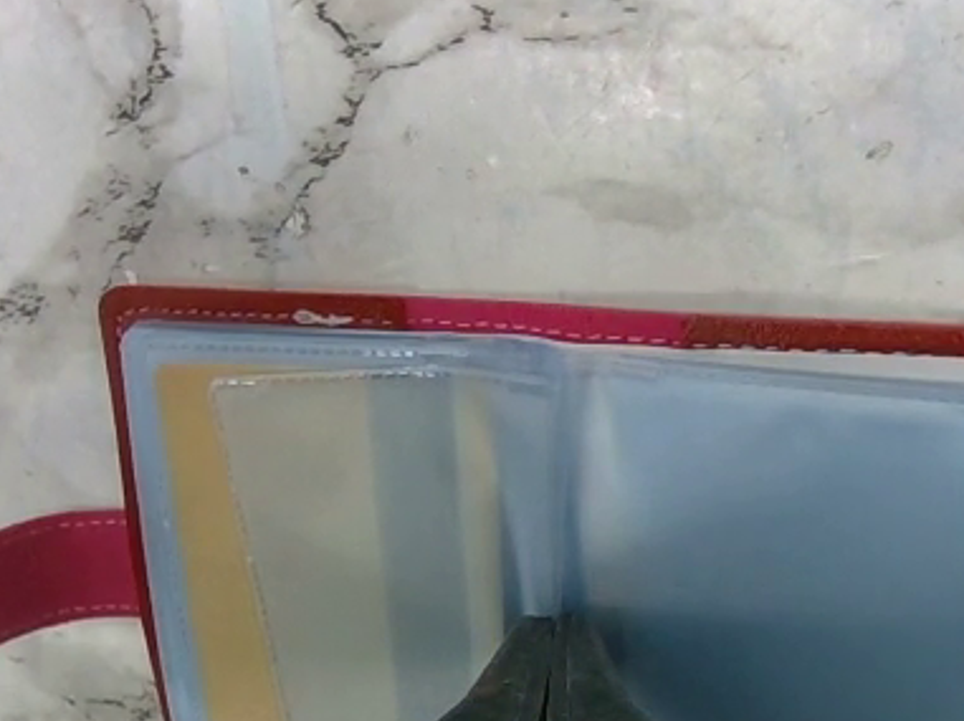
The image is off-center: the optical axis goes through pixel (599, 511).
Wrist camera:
1. Estimate the tan-orange card's position minus the fingertip point, component-wise along the camera axes x right, y down, z forward, in metres.
(-0.052, 0.005, 0.017)
